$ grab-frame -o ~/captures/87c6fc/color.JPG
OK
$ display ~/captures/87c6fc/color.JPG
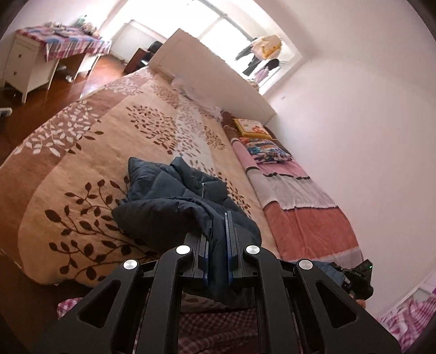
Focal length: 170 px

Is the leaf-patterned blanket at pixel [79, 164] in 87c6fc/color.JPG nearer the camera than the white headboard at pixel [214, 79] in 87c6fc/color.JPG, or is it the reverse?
The closer one is the leaf-patterned blanket.

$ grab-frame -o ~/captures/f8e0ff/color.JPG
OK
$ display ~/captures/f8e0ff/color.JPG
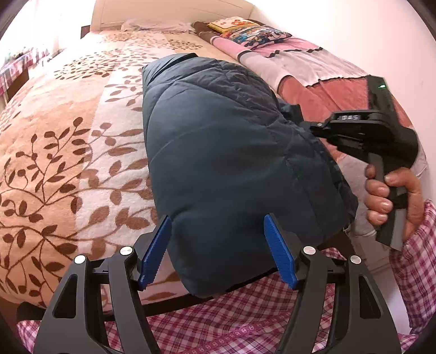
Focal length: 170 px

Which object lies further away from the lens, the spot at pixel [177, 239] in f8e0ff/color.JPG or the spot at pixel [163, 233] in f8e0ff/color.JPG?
The more distant is the spot at pixel [177, 239] in f8e0ff/color.JPG.

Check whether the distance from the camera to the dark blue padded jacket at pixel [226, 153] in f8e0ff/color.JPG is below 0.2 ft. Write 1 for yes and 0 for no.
0

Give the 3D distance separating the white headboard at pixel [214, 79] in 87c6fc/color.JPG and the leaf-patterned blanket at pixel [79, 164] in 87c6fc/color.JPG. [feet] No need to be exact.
About 6 ft, straight-line.

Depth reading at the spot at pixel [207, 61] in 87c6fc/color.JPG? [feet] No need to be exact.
Around 5 ft.

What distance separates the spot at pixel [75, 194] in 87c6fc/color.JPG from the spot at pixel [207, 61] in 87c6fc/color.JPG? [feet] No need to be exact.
About 6 ft, straight-line.

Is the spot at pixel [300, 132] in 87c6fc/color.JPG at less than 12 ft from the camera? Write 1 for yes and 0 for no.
1

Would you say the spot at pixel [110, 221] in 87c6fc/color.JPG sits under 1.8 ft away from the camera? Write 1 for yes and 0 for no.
1

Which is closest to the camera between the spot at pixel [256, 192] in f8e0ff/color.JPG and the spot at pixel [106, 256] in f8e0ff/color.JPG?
The nearer one is the spot at pixel [256, 192] in f8e0ff/color.JPG.

